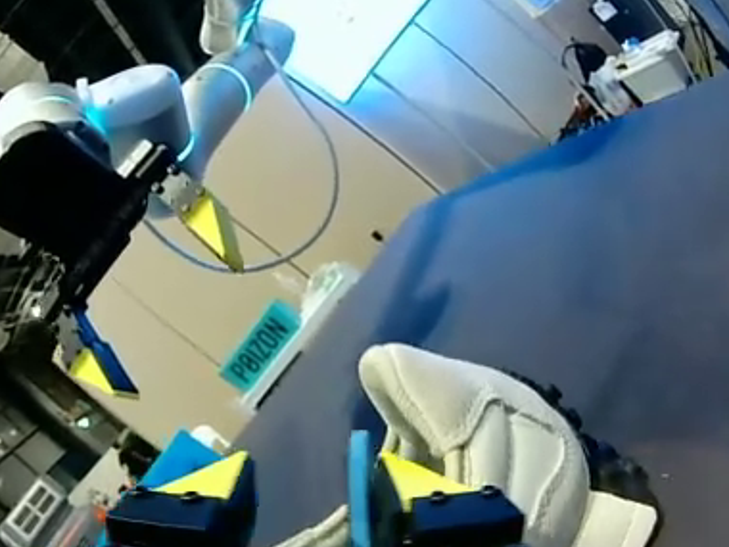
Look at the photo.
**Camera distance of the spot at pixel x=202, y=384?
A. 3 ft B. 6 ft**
B

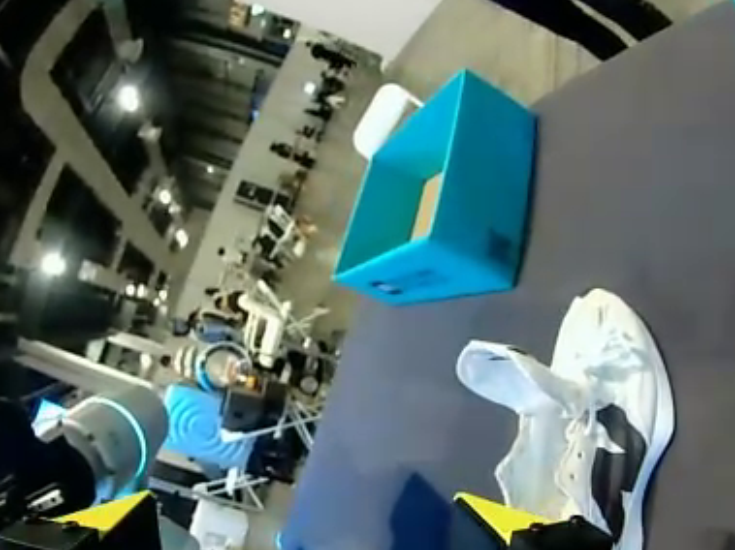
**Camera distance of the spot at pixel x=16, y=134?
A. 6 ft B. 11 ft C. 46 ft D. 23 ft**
B

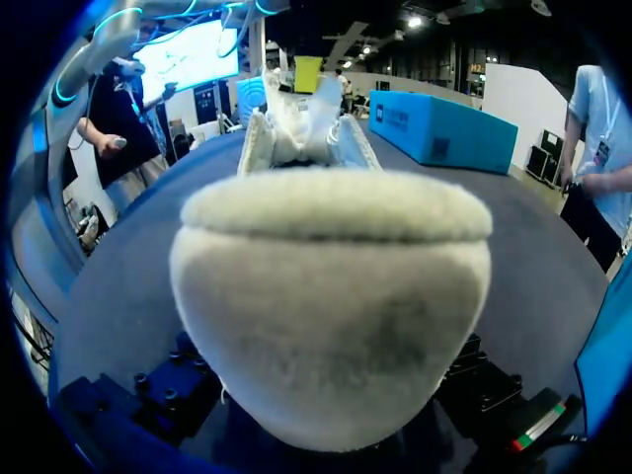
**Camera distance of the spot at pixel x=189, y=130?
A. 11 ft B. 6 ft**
A

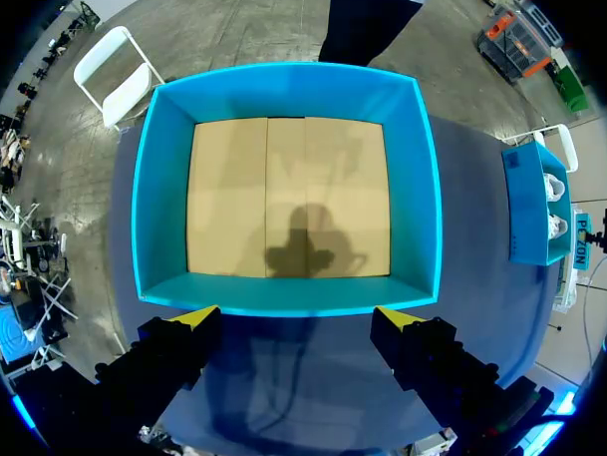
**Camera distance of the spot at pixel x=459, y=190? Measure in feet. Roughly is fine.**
1 ft.

